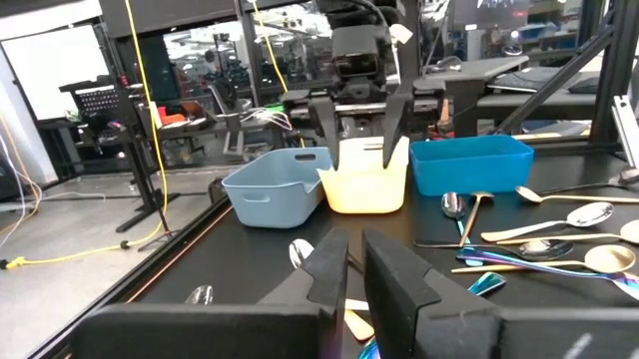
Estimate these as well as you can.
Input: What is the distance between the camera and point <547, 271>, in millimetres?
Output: 342
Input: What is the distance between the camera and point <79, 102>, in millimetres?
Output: 2197
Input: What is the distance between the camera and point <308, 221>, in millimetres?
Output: 526
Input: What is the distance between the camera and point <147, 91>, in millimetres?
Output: 2128
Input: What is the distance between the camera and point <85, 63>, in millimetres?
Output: 3436
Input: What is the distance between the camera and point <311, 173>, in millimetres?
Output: 660
